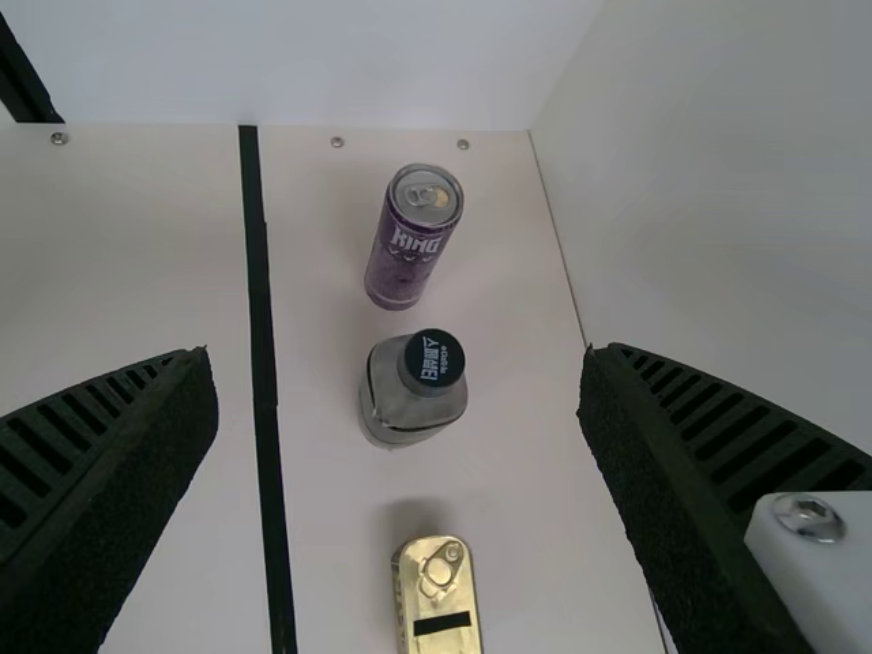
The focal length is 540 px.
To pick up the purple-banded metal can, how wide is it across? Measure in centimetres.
5.3 cm

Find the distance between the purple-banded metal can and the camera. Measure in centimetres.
37.8 cm

